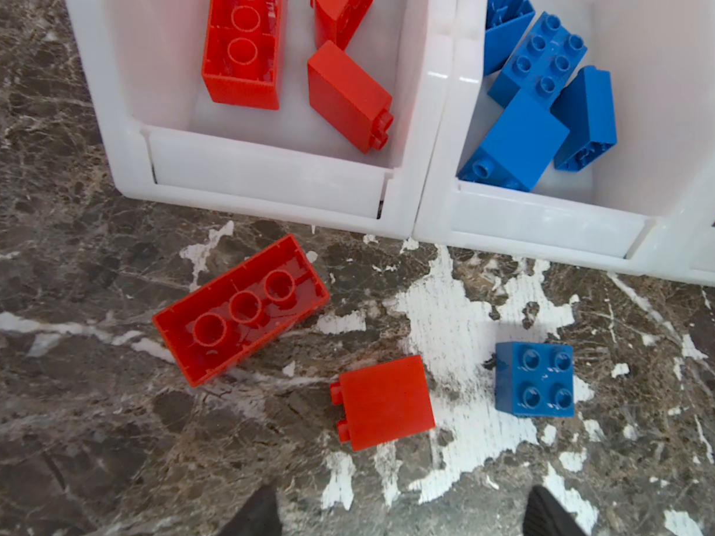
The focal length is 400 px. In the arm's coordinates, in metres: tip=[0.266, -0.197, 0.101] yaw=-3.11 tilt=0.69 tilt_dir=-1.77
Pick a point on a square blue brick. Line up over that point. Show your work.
Square blue brick: at (509, 162)
Where the gripper would land: (360, 449)
Error right in the image ≈ 0.065 m
Error up in the image ≈ 0.120 m
Image right, in the arm's axes = (cos(yaw), sin(yaw)) = (cos(-3.11), sin(-3.11)) = (-1.000, -0.032)
Image up, in the arm's axes = (-sin(yaw), cos(yaw)) = (0.032, -1.000)
Move = error right · image right + error up · image up = 0.065 · (-1.000, -0.032) + 0.120 · (0.032, -1.000) = (-0.061, -0.122) m
Goal = tip + move = (0.266, -0.197) + (-0.061, -0.122) = (0.205, -0.319) m
Distance to move = √((-0.061)² + (-0.122)²) = 0.136 m
Lined up to begin with (within 0.02 m)? 0.136 ≥ 0.02, so no
